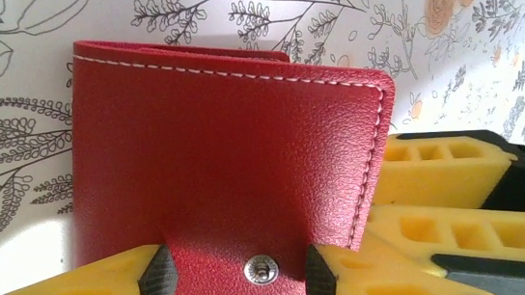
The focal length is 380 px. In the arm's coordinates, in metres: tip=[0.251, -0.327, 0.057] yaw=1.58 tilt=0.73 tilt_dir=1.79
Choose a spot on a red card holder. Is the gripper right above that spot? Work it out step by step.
Red card holder: pixel (228, 143)
Where the gripper would land: (238, 261)
Gap right in the picture ~ -0.001 m
Gap up in the picture ~ 0.031 m
Picture right, in the arm's axes = (cos(yaw), sin(yaw)) = (cos(1.58), sin(1.58)) = (-0.009, 1.000)
Picture up, in the arm's axes = (-sin(yaw), cos(yaw)) = (-1.000, -0.009)
Move = gap right * picture right + gap up * picture up = -0.001 * (-0.009, 1.000) + 0.031 * (-1.000, -0.009) = (-0.031, -0.001) m
Goal = tip + move = (0.251, -0.327) + (-0.031, -0.001) = (0.220, -0.328) m
Length of the move = sqrt((-0.031)**2 + (-0.001)**2) = 0.031 m
Lined up (within 0.02 m)? 0.031 >= 0.02, so no
